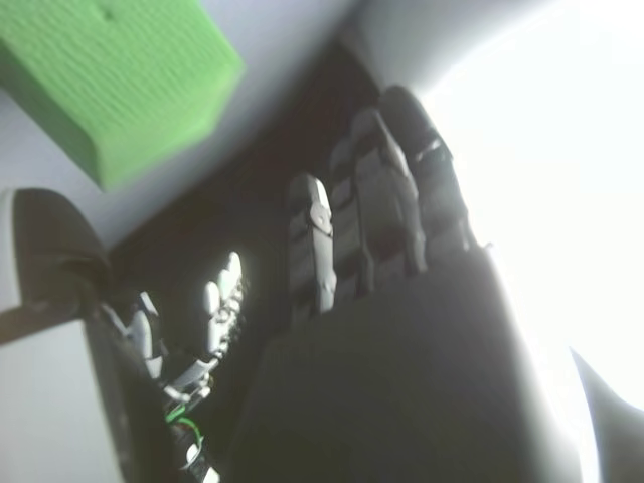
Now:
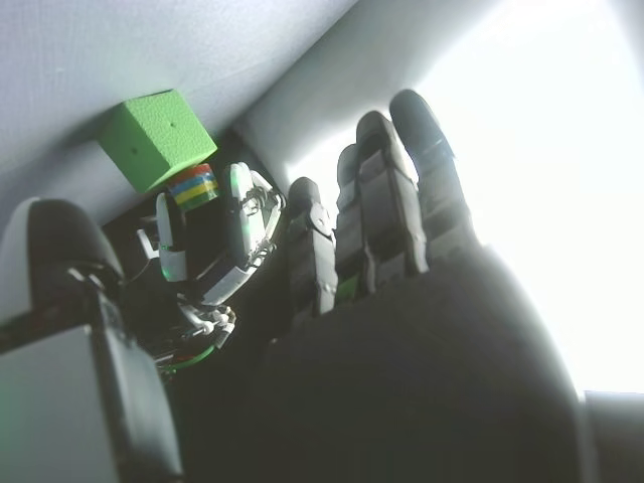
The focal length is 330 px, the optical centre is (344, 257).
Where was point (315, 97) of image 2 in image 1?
out of view
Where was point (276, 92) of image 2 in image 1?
out of view
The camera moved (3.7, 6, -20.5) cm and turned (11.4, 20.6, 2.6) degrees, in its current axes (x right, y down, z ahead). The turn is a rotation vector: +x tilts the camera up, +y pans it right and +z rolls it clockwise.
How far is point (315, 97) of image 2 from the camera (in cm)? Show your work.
Same point in image 1: out of view, so can't triangulate
Depth ~ 59.1 cm
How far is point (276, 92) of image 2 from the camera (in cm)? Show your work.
Same point in image 1: out of view, so can't triangulate
Depth ~ 61.3 cm
